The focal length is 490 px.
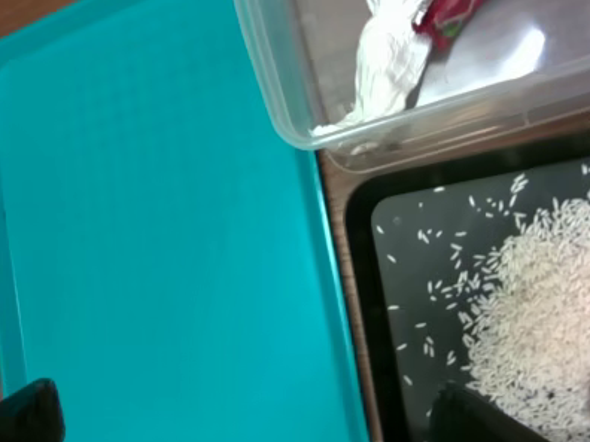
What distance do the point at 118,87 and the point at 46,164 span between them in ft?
0.312

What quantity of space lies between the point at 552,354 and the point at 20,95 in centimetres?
45.3

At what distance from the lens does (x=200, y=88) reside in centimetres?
36.1

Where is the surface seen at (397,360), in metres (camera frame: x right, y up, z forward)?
(0.064, -0.088, 0.311)

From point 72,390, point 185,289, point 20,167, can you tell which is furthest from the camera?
point 20,167

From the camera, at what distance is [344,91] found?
327 mm

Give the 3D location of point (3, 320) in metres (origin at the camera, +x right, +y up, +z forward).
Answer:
(-0.254, -0.087, 0.394)

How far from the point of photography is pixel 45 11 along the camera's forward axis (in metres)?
0.412

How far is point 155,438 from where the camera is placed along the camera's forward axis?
0.357 meters

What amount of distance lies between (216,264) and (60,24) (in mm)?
247

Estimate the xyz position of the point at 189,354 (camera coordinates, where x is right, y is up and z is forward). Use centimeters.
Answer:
(-7.9, -10.0, 35.3)

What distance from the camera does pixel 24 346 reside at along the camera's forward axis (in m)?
0.398

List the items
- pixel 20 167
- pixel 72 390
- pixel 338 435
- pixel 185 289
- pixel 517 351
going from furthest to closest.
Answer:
pixel 20 167
pixel 72 390
pixel 185 289
pixel 338 435
pixel 517 351

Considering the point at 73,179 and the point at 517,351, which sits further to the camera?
the point at 73,179

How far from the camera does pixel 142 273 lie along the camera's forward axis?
36.8 centimetres

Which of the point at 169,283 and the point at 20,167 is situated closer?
the point at 169,283

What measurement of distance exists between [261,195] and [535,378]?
0.201 metres

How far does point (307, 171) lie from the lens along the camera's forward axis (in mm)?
333

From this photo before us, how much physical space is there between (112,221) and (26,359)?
150 millimetres

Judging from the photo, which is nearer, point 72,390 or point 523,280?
point 523,280

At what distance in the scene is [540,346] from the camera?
28.8cm

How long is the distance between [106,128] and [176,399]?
223 mm

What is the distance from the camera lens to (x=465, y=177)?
0.305m
